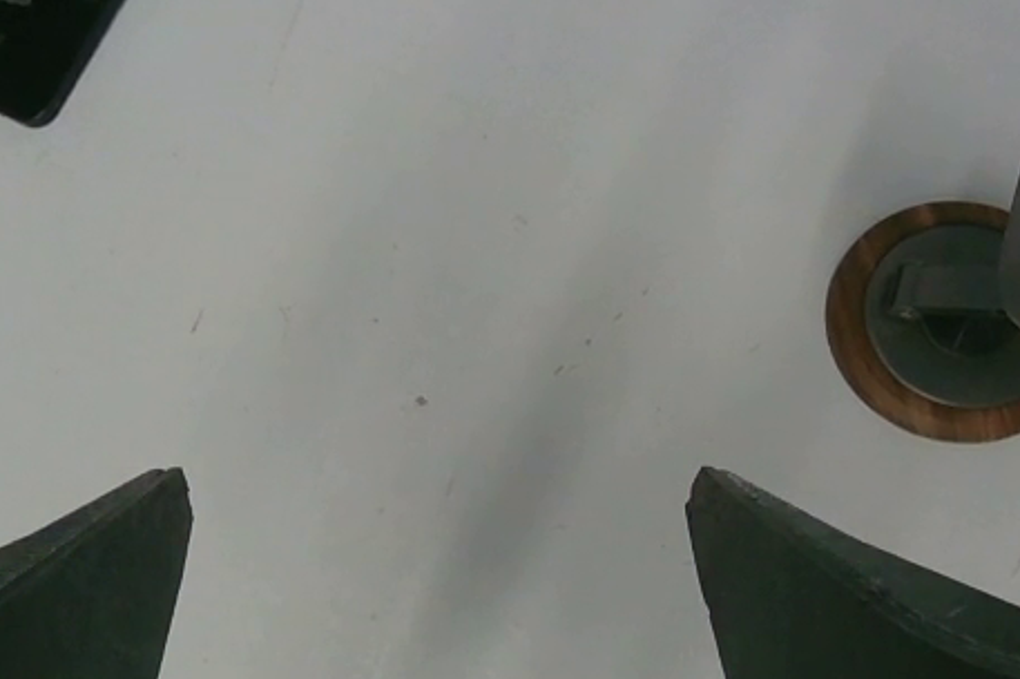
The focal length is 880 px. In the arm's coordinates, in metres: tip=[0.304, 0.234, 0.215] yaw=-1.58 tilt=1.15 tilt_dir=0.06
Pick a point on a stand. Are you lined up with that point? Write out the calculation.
Stand: at (954, 322)
Going straight down, the gripper lands at: (524, 563)
Error right in the image ≈ 0.162 m
Error up in the image ≈ 0.083 m
Image right, in the arm's axes = (cos(yaw), sin(yaw)) = (cos(-1.58), sin(-1.58)) = (-0.009, -1.000)
Image up, in the arm's axes = (-sin(yaw), cos(yaw)) = (1.000, -0.009)
Move = error right * image right + error up * image up = 0.162 * (-0.009, -1.000) + 0.083 * (1.000, -0.009) = (0.082, -0.163) m
Goal = tip + move = (0.304, 0.234) + (0.082, -0.163) = (0.386, 0.071) m
Distance to move = sqrt(0.082^2 + (-0.163)^2) = 0.182 m
Lined up (within 0.02 m)? 0.182 >= 0.02, so no
